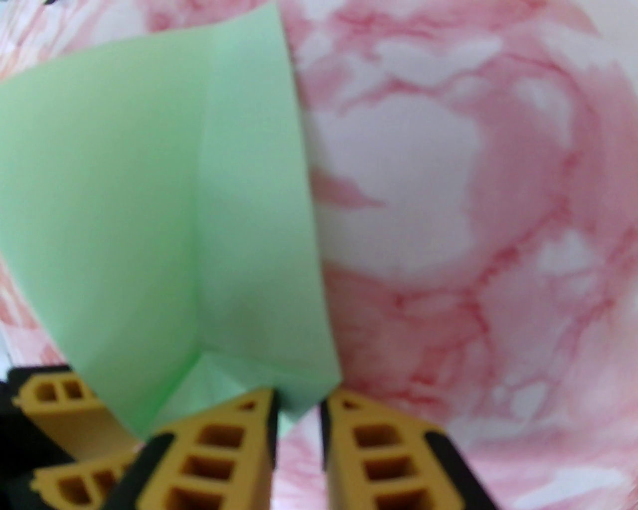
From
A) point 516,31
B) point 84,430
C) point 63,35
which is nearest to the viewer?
point 516,31

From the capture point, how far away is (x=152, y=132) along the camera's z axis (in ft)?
0.277

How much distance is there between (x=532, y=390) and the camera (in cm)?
6.6

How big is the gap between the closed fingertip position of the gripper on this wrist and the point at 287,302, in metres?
0.033

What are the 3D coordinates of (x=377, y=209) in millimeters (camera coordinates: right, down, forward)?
(18, -8, 76)

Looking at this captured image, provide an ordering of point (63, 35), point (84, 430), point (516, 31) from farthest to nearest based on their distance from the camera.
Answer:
point (63, 35) → point (84, 430) → point (516, 31)

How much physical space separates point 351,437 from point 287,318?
3.9 cm

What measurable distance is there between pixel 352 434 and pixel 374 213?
0.052m

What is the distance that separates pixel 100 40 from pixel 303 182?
12.6 centimetres

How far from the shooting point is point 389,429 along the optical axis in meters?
0.067

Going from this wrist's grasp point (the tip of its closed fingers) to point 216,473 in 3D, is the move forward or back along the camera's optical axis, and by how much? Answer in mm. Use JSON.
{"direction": "back", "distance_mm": 30}

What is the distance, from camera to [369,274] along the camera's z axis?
0.080 meters

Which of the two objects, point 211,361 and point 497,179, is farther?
point 211,361

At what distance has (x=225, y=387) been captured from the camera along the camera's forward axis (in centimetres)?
10.8

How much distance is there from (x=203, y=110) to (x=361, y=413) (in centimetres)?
9.4

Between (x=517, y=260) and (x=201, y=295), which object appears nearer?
(x=517, y=260)

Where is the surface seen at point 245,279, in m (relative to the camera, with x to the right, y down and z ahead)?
(-0.016, 0.011, 0.095)

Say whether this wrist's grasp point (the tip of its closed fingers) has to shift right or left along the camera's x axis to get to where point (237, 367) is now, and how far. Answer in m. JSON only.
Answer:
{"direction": "left", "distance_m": 0.023}

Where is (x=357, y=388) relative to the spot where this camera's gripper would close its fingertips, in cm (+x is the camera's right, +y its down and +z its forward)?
(1.4, -0.7, -0.1)

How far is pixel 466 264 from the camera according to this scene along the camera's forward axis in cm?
6.9

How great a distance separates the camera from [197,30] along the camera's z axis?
8.3 cm

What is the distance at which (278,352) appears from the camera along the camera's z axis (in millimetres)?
95

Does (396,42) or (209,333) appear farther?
(209,333)

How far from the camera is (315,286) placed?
0.087 metres

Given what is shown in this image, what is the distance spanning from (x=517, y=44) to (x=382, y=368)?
9.0 cm

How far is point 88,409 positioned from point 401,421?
0.098m

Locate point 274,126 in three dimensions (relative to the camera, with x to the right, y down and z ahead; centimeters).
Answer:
(-0.7, -3.0, 8.2)
